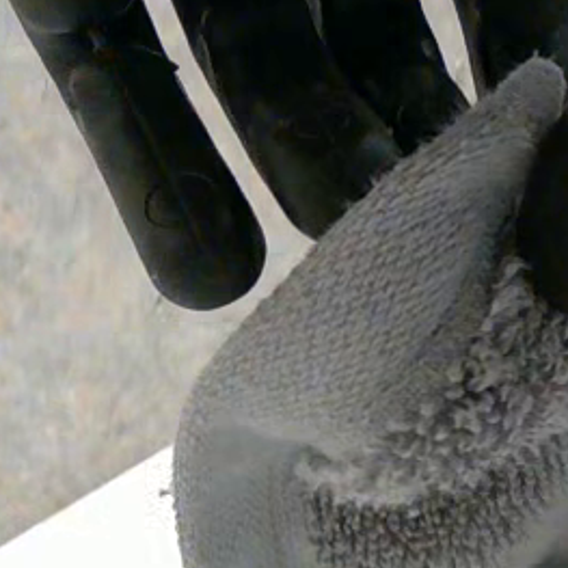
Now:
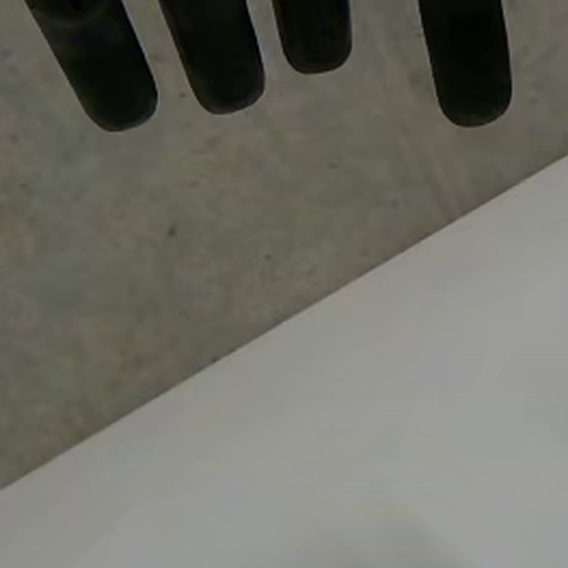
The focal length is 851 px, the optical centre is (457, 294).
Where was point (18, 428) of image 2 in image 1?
out of view
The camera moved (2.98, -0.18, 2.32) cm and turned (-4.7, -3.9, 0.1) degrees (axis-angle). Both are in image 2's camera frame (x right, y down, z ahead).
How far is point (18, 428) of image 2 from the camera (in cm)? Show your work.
In image 1: out of view, so can't triangulate
Depth ≈ 58.2 cm
